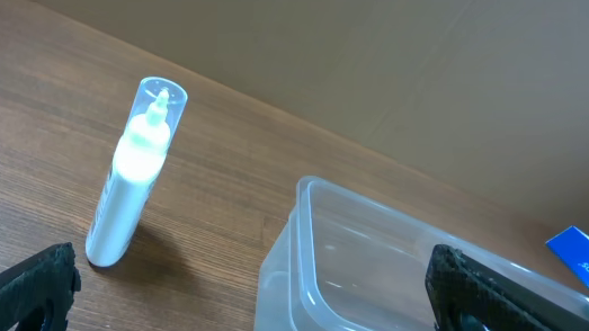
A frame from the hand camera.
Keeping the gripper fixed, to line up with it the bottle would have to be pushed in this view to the right.
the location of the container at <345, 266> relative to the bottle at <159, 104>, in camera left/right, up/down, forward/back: 0.136m to the right, 0.133m down and 0.094m forward
